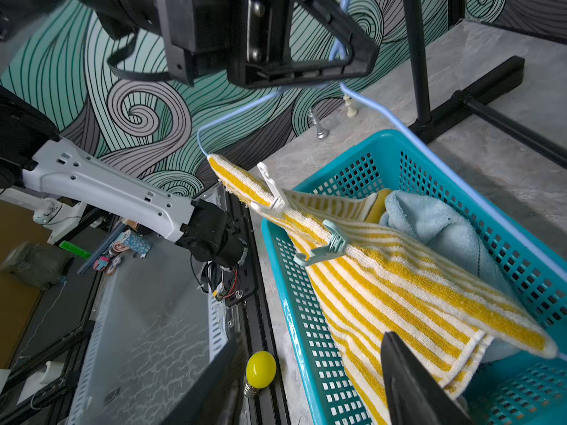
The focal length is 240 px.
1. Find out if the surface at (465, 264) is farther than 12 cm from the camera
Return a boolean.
True
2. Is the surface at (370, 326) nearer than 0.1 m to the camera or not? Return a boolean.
False
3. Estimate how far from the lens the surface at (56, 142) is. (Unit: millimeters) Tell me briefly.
Along the camera's viewing axis, the surface at (56, 142) is 348 mm out.
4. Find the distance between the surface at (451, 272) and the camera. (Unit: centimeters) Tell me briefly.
From the lens, the surface at (451, 272) is about 17.5 cm away.
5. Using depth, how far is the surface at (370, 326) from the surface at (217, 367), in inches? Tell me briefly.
distance from the surface at (370, 326) to the surface at (217, 367) is roughly 8.2 in
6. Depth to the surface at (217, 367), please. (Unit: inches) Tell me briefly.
Measured from the camera, the surface at (217, 367) is 3.0 in away.
